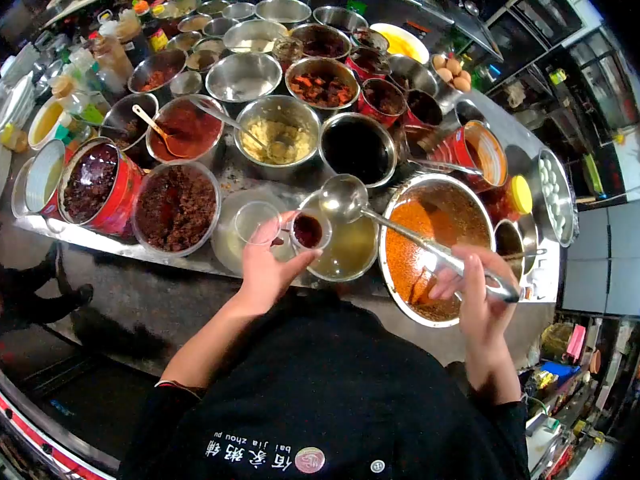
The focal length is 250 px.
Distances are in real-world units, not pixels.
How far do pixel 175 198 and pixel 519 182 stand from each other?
753 millimetres

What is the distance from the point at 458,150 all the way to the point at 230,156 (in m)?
0.502

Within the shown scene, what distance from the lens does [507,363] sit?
20.5 centimetres

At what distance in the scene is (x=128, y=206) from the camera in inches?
13.05

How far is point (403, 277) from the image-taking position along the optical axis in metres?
0.501

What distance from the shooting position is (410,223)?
0.517 m

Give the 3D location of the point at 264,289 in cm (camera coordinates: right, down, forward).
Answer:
(-6.9, 6.1, 29.9)

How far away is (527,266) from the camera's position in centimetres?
65.8

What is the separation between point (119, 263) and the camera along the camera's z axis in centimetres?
113.1

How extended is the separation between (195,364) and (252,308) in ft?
0.407

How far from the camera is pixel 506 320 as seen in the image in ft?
0.609

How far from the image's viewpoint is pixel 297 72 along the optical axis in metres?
0.464

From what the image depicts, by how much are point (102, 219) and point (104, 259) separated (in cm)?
127.8

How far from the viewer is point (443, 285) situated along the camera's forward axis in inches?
8.90

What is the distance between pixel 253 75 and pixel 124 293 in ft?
4.768

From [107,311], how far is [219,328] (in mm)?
1543

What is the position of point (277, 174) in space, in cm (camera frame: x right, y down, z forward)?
(-8.7, -13.8, 50.1)

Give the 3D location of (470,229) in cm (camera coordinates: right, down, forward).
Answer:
(36.2, -2.7, 50.8)
